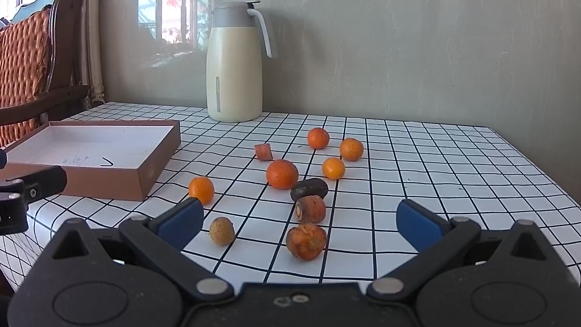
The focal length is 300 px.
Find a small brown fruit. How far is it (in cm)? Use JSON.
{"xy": [222, 231], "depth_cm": 27.4}
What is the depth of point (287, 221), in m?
0.33
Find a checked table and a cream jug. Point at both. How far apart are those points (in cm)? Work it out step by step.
Checked table: at (428, 162), depth ≈ 48.3 cm
Cream jug: at (233, 70), depth ≈ 64.4 cm
Difference across the image ≈ 41.5 cm
Depth difference = 64.4 − 48.3 = 16.1 cm
Straight-line distance = √(difference across the image² + depth difference²) = √(41.5² + 16.1²) = 44.5 cm
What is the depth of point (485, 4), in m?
0.62
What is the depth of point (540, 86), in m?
0.64
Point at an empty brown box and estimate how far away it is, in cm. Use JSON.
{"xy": [148, 174], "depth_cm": 36.5}
